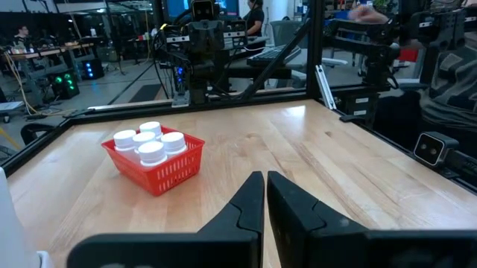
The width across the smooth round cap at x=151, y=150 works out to 1.4 inches.
